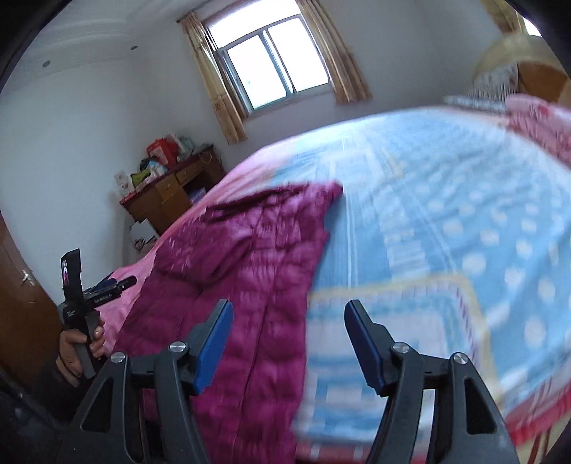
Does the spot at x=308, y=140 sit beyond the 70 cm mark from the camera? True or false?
True.
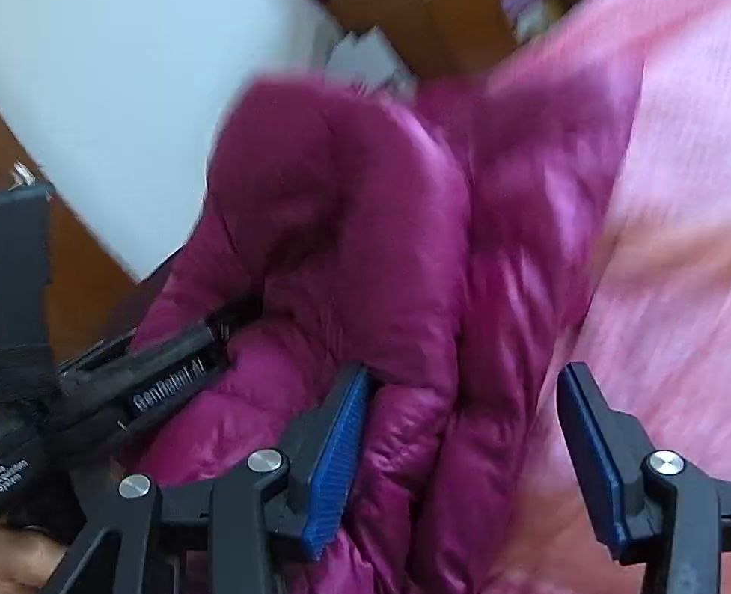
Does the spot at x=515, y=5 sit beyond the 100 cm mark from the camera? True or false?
True.
